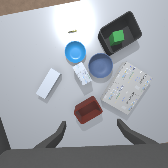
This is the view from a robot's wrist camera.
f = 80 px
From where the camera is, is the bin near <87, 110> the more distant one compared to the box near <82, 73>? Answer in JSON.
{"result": true}
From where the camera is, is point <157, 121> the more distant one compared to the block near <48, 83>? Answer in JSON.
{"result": true}
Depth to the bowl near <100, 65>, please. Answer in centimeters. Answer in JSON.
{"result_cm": 42.9}
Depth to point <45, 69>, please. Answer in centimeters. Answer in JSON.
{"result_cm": 43.0}
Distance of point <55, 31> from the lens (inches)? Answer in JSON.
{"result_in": 16.1}
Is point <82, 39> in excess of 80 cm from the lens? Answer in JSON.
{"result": false}
